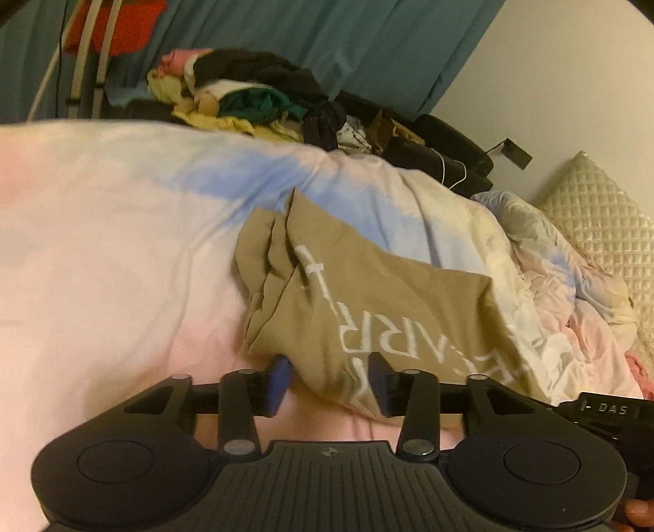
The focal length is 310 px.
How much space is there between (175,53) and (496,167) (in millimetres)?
1588

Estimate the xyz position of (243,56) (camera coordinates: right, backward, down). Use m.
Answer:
(-0.295, -0.772, -0.760)

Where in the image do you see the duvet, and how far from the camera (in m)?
(102, 254), 0.193 m

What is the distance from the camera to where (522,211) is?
30.61 inches

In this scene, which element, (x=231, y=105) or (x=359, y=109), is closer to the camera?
(x=231, y=105)

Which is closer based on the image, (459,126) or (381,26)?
(381,26)

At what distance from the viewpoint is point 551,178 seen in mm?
1140

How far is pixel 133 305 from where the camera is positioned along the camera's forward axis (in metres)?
0.186

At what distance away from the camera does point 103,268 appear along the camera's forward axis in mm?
187

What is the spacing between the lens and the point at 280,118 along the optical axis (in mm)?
940

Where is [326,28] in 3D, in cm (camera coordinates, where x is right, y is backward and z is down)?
(-2.0, -103.1, -118.6)

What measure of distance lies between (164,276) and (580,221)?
1.500m

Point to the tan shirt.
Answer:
(392, 303)

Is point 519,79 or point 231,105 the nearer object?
point 231,105

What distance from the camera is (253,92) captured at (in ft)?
2.685

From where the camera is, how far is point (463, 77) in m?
1.395

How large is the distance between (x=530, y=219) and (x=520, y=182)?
0.730 meters

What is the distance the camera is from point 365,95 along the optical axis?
1387mm

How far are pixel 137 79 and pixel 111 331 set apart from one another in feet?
4.107
